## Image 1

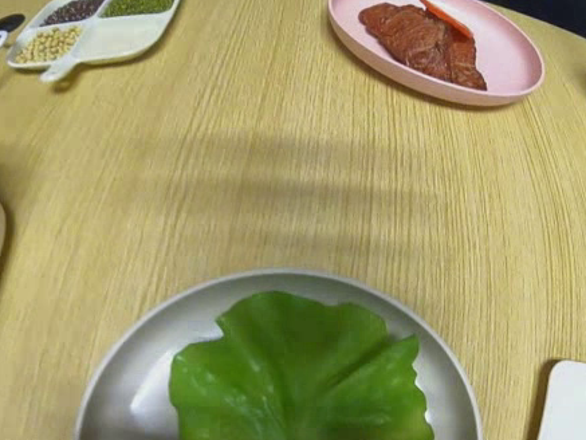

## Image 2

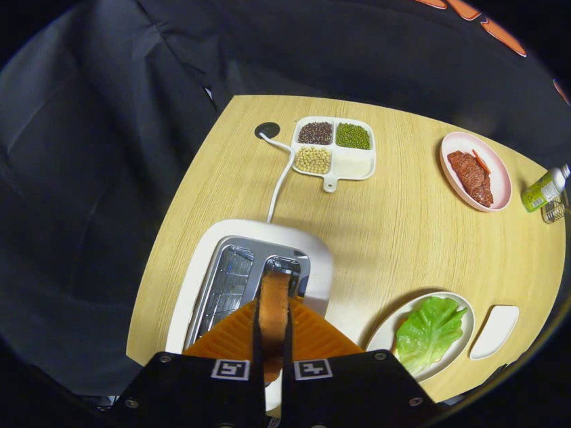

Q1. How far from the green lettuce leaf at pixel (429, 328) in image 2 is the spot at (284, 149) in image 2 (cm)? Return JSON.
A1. {"estimate_cm": 45.8}

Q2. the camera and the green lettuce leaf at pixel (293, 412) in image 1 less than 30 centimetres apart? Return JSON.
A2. {"estimate": true}

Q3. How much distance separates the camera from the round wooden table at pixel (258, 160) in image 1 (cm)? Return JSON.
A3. {"estimate_cm": 30.4}

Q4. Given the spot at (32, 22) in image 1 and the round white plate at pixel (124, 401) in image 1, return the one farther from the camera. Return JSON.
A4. {"estimate": "spot at (32, 22) in image 1"}

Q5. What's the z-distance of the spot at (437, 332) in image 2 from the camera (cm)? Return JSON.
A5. {"estimate_cm": 23.1}

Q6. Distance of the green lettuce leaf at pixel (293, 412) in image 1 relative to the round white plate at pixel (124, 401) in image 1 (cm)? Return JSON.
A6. {"estimate_cm": 9.1}

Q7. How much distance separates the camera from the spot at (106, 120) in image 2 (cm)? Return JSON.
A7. {"estimate_cm": 45.4}

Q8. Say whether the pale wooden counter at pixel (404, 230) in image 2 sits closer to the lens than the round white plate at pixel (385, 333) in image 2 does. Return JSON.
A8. {"estimate": false}

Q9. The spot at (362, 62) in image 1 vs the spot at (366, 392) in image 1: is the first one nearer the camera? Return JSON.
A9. {"estimate": false}

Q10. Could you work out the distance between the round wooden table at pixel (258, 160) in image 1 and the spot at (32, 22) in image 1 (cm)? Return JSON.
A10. {"estimate_cm": 32.9}

